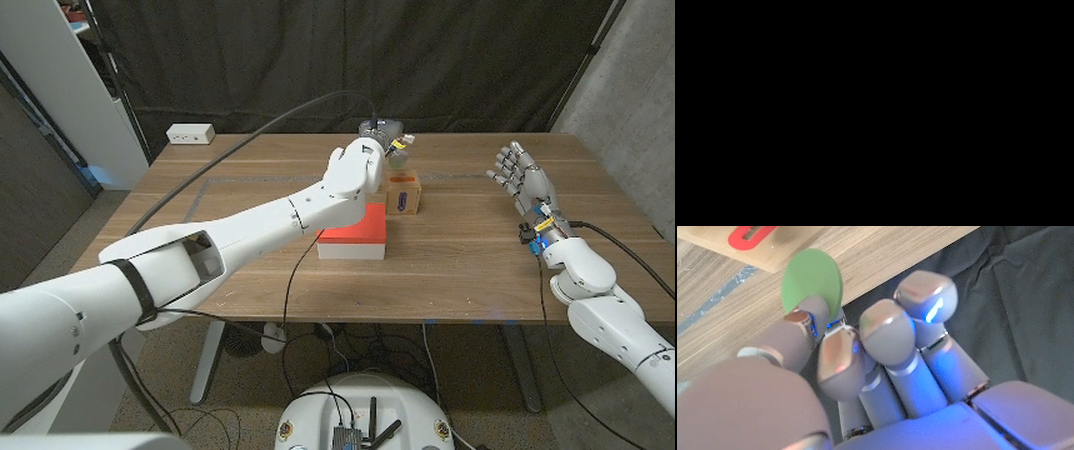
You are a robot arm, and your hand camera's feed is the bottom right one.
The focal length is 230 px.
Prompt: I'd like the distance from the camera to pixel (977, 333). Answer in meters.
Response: 0.486 meters

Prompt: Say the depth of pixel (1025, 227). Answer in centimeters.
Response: 46.6 centimeters

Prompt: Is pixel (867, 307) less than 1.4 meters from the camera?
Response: yes

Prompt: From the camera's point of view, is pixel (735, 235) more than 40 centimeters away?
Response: no

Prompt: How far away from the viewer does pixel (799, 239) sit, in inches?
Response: 7.5 inches

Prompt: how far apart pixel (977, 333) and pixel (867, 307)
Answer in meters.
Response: 0.245 meters

